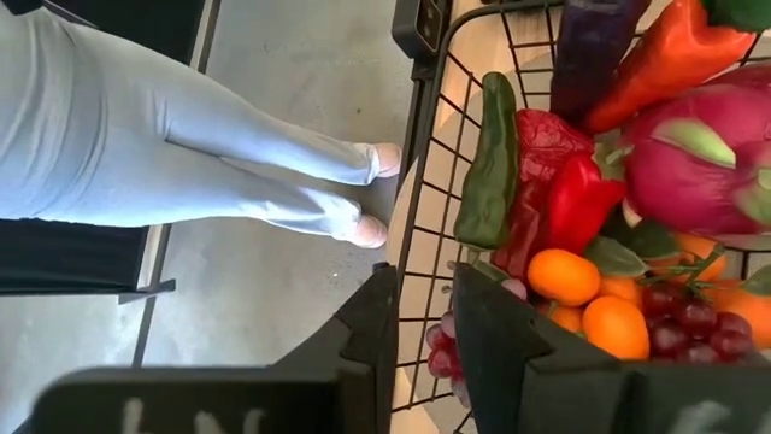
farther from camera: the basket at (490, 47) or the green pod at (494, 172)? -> The basket.
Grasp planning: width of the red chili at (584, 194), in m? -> 0.039 meters.
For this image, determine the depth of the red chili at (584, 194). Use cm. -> 23.5 centimeters.
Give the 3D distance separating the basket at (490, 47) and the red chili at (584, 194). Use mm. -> 198 millimeters.
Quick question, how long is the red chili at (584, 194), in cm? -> 5.9 centimeters.
